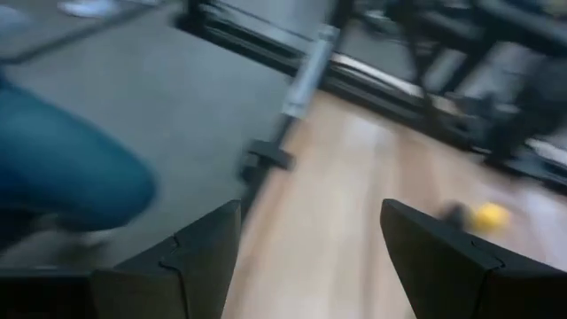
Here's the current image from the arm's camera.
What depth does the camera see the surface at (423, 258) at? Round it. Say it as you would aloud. three inches
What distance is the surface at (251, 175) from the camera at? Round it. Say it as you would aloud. fourteen inches
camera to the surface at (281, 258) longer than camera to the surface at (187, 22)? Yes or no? no
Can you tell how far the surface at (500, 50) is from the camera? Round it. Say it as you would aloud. thirty-four inches
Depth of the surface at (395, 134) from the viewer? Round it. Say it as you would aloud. nineteen inches
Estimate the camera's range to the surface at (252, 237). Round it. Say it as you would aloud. eleven inches
